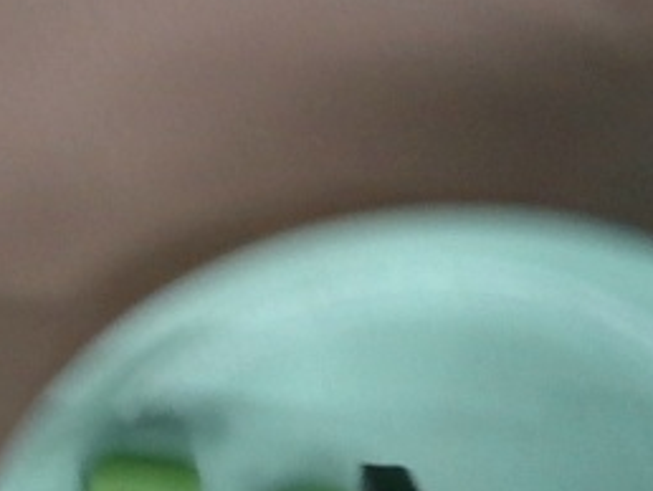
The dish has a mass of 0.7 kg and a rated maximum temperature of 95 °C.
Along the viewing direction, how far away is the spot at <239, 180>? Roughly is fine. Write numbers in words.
Twenty centimetres.
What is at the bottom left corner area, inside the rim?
A bright green object, mostly cut off
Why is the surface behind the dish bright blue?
It isn't bright blue; the surface is brownish.
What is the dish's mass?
The dish's mass is 0.7 kg.
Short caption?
Blurry close-up of a round dish
